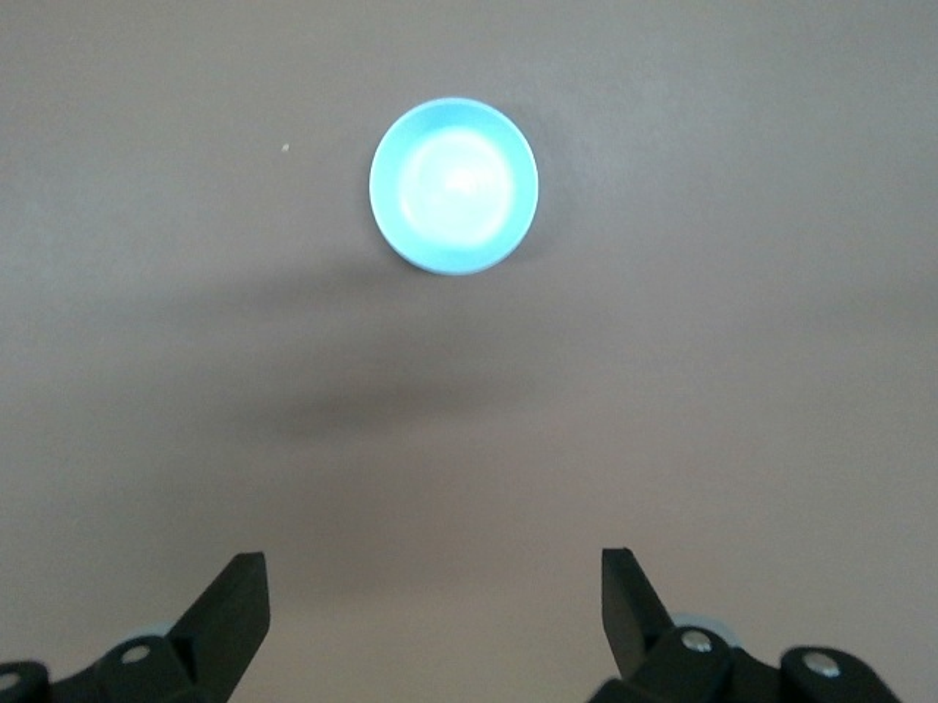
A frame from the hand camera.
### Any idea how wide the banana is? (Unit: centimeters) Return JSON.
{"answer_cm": null}

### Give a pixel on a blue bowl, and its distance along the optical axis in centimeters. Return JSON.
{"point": [452, 185], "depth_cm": 44}

